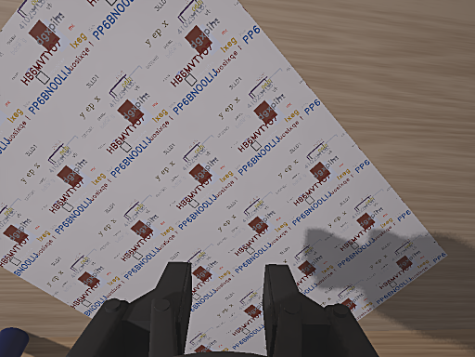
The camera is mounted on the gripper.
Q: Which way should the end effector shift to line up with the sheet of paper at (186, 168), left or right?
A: left
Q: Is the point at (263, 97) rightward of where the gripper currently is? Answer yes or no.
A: yes
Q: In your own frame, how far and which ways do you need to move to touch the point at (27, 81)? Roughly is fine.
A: 102 mm to the left, then 64 mm up, then 75 mm forward
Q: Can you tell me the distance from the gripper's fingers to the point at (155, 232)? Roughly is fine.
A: 98 mm
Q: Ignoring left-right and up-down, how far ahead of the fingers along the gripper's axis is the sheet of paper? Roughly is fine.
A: 83 mm
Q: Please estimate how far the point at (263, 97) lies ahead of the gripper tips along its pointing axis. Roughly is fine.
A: 88 mm
